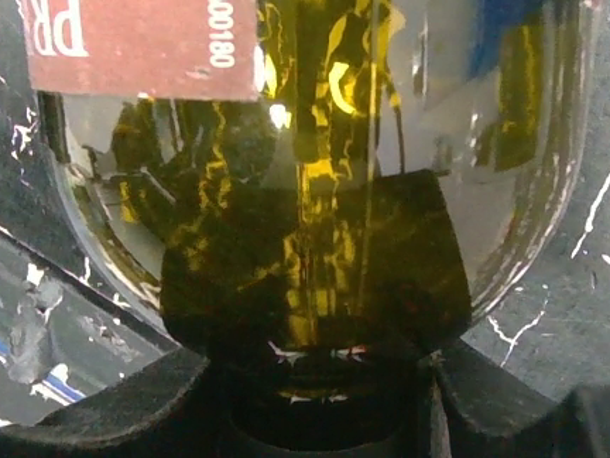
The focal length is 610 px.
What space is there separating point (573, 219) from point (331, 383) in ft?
0.408

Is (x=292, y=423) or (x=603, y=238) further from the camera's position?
(x=603, y=238)

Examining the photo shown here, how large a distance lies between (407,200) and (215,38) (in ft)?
0.085

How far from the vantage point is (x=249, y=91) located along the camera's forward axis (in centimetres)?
6.3

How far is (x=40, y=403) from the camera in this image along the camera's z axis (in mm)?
334

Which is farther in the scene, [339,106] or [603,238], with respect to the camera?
[603,238]

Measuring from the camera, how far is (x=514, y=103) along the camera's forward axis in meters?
0.065

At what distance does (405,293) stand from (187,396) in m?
0.033

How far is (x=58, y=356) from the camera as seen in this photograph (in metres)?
0.314

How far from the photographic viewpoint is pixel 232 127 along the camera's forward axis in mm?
65

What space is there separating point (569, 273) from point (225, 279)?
144mm

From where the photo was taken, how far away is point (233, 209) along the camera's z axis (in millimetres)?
69

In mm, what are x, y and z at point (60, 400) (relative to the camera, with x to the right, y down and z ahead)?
(-124, 88, 324)

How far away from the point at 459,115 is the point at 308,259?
24 mm

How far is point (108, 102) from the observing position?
0.224 ft

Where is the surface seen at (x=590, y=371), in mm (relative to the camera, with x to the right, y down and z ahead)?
(96, 48, 196)

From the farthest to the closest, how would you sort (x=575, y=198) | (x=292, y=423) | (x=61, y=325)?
1. (x=61, y=325)
2. (x=575, y=198)
3. (x=292, y=423)

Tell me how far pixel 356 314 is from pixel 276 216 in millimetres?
17

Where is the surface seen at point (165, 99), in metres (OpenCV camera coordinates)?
(-0.014, -0.013, 0.065)

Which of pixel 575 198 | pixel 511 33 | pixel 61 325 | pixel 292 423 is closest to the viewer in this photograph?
pixel 511 33

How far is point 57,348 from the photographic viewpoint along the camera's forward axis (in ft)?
1.022

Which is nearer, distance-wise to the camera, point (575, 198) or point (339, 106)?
point (339, 106)

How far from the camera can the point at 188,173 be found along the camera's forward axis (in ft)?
0.226
